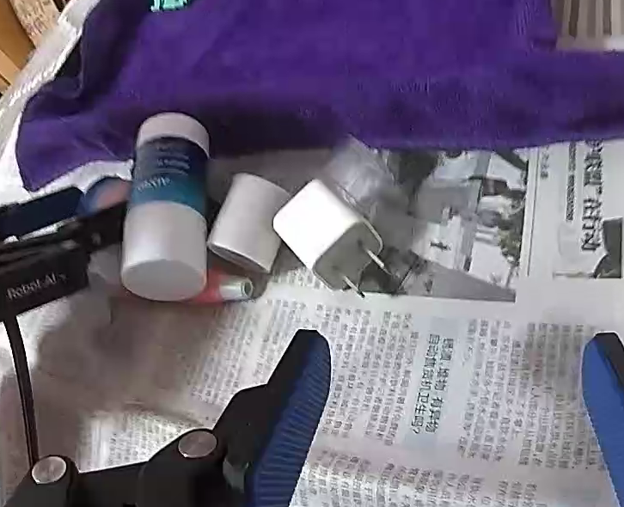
> Which is farther from the spot the photo was taken from, the spot at pixel [359, 19] or the spot at pixel [174, 58]?
spot at pixel [174, 58]
> Between the spot at pixel [33, 7] and the spot at pixel [550, 473], which is further from where the shot was taken?
spot at pixel [33, 7]
> From the camera's point of view, is the spot at pixel [228, 100] or the spot at pixel [536, 43] farther away?
spot at pixel [228, 100]
> What's the range from the camera to the spot at pixel [105, 385]? (in mm)
239
> Measure the spot at pixel [105, 385] to the spot at pixel [536, 43], straight line. (in mm)
239
